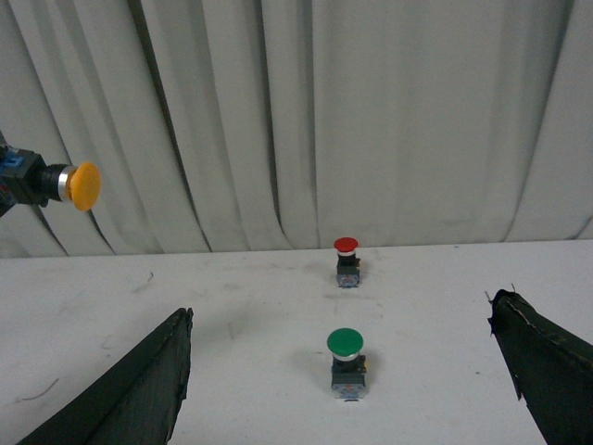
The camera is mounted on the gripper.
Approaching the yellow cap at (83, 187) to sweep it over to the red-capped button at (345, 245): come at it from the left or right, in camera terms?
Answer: Left.
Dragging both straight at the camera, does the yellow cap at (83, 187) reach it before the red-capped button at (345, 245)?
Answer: Yes.
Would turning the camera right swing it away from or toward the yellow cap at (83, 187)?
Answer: Away from.
